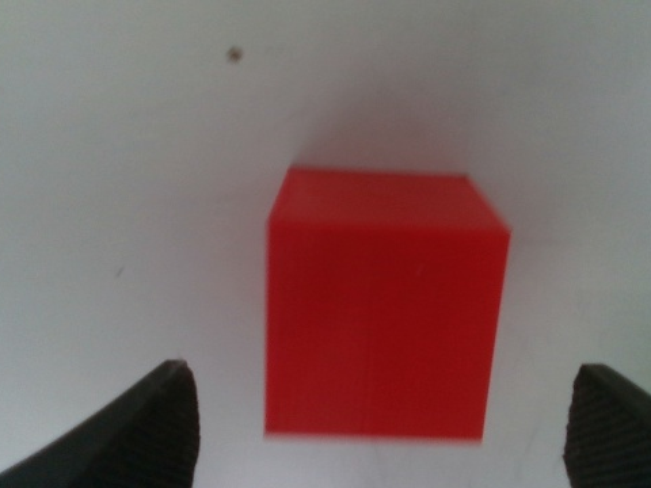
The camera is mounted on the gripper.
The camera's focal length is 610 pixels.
Find the true width of the red cube at <383, 319>. In cm, please. Just the number.
Answer:
5.2
From where this photo was taken, how far away is the red cube at <383, 319>? In cm, please. Just the number.
Answer:
13.4
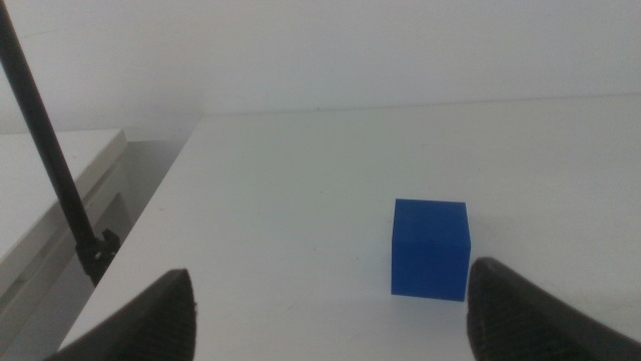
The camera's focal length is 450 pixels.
Find the true width of the blue cube at <431, 249>. In cm, please. Just the number.
Answer:
5.0
From where this photo was taken, how far away is the thin black rod at <45, 141>? In cm, please. Just the number.
Answer:
41.1
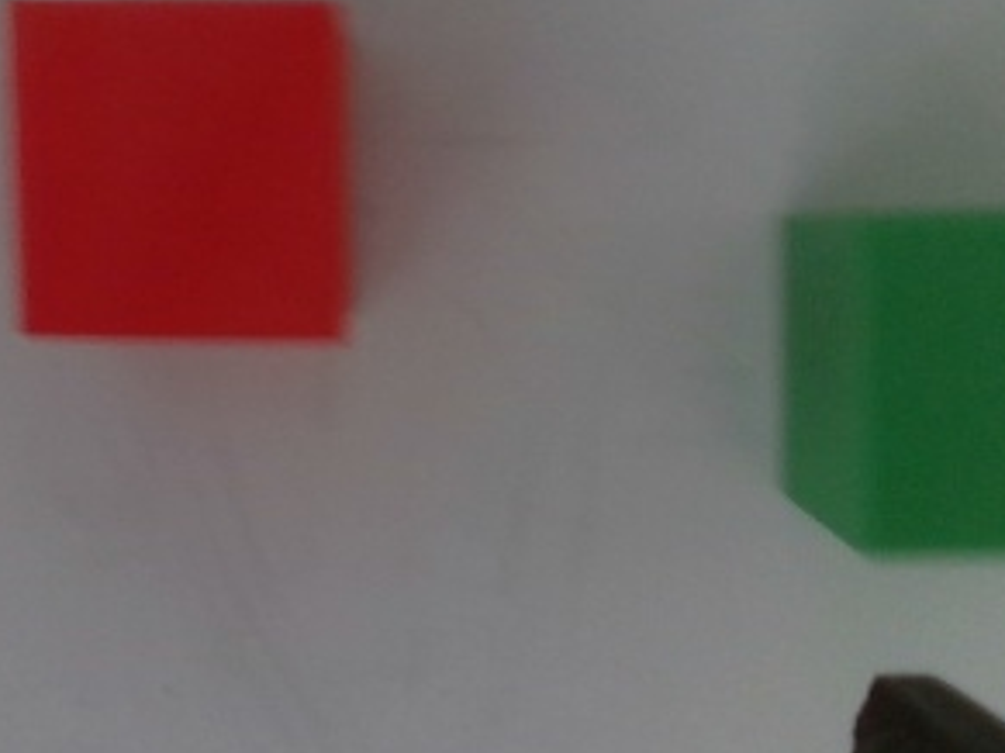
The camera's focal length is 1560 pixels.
From where this photo was taken, how far away is the red cube at <181, 167>? In cm, please. Just the number.
Answer:
22.6
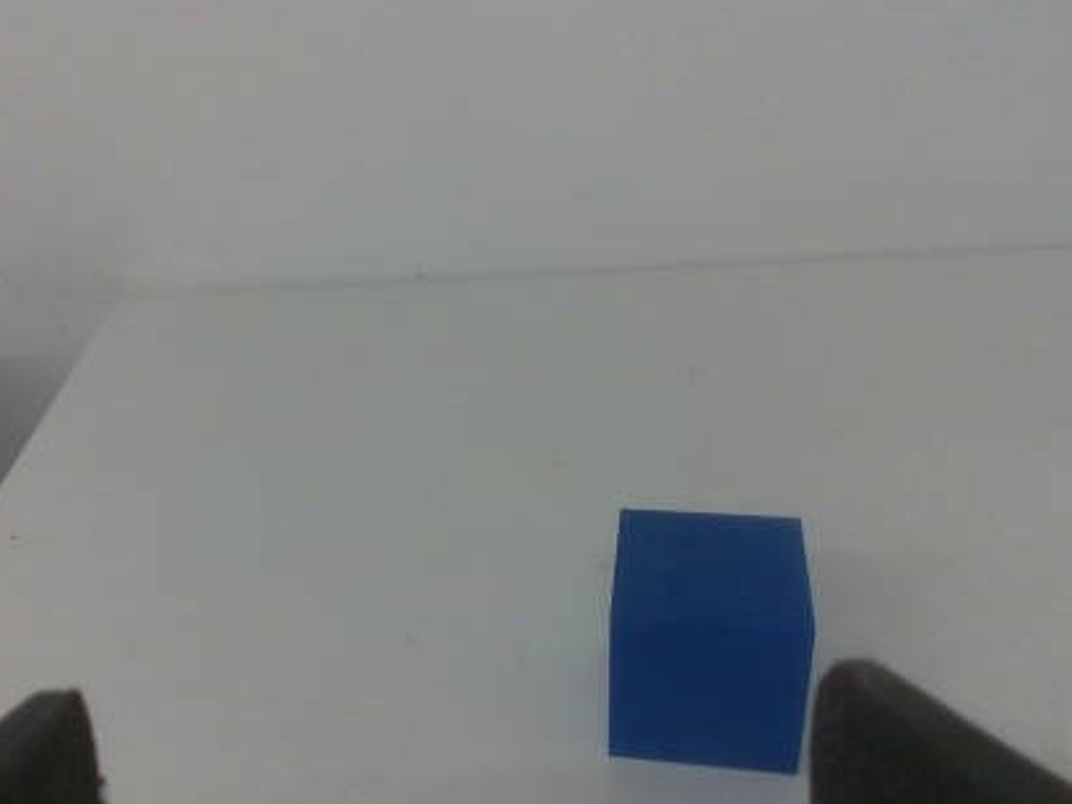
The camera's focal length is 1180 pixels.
From where this photo was taken, how far away is the blue cube at <709, 638>? In cm, please. Just the number.
Answer:
30.3
